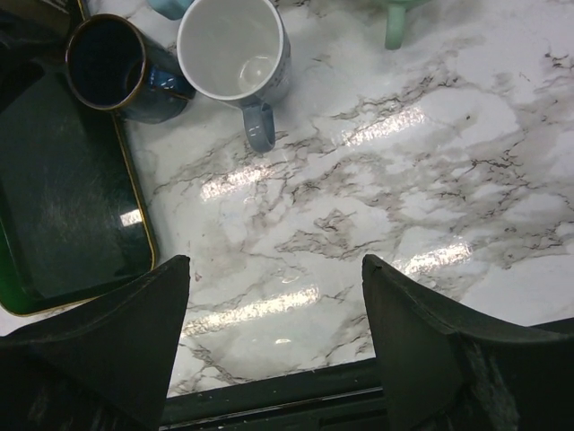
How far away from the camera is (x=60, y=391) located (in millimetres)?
65

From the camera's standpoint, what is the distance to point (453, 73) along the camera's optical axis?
10.78 inches

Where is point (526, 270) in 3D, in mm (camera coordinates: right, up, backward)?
(188, -42, -277)

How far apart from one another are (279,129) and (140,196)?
14.0cm

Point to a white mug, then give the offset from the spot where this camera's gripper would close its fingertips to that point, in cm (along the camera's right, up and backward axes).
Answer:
(235,49), offset (-3.8, 15.7, -13.8)

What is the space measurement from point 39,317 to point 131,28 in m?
0.308

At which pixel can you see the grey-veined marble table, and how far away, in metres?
[430, 180], 0.284 metres

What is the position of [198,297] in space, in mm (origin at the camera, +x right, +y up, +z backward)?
(-85, -75, -331)

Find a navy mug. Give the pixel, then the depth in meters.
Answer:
(112, 63), 0.277 meters

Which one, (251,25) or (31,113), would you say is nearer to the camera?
(251,25)

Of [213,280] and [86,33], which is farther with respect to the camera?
[213,280]

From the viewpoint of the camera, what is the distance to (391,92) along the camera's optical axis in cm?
28.3

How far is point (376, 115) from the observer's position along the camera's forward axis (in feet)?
0.942

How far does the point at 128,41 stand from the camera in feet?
0.861

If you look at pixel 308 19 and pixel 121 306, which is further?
pixel 308 19

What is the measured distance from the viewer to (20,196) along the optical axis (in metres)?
0.354

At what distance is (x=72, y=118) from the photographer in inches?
13.20

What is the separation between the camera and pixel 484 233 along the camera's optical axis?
0.280 metres

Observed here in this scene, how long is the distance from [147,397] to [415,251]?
0.786 feet

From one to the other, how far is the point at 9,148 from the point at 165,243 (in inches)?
7.57
